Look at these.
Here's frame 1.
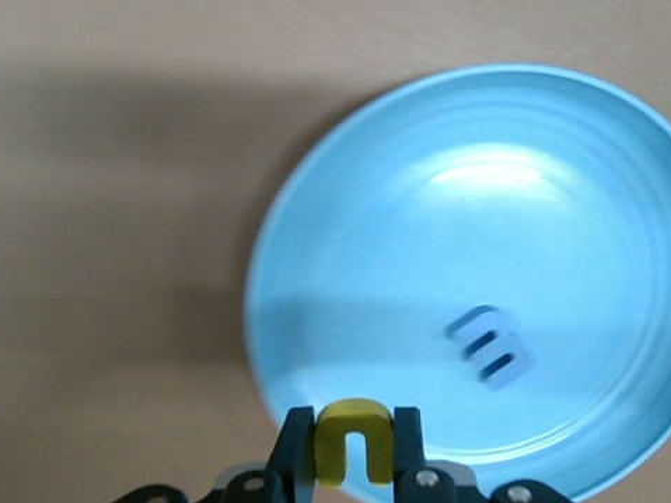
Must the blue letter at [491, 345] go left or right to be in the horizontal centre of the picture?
left
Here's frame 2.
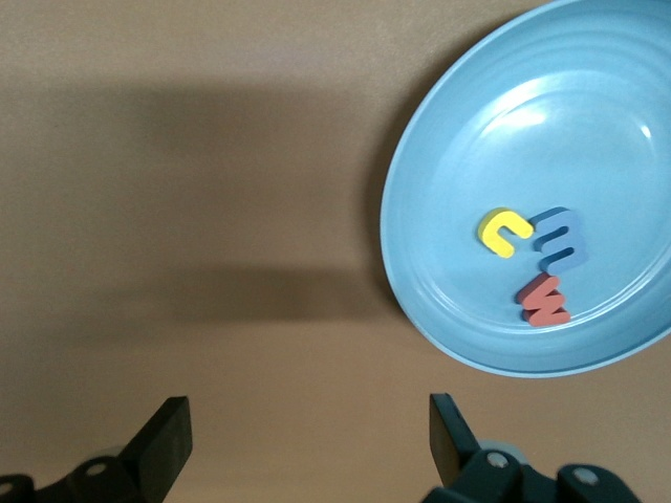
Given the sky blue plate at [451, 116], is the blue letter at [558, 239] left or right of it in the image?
right
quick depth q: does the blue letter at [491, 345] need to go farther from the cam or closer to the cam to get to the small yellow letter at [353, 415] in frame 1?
closer
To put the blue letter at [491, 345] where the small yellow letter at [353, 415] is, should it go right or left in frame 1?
left
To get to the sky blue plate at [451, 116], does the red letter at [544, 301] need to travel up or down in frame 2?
up
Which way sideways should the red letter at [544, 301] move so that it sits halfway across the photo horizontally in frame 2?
left
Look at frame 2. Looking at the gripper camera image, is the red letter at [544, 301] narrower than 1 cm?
no
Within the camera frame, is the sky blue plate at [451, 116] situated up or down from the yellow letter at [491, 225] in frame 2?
up
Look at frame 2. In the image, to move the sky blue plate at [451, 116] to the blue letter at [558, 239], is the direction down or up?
down
